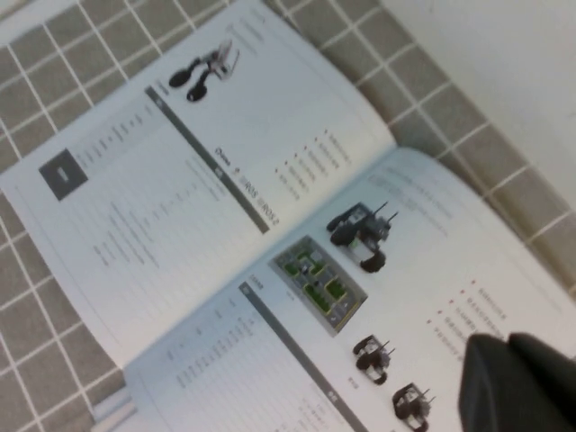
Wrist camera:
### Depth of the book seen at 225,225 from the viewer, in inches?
17.4

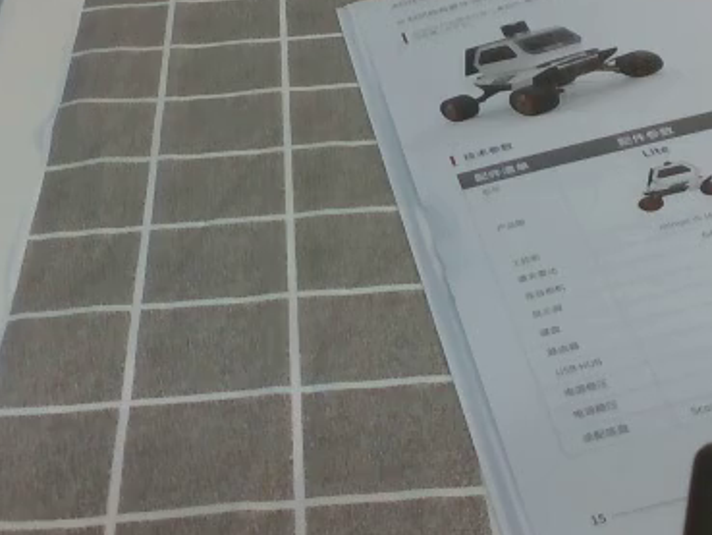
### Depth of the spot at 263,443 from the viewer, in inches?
13.2

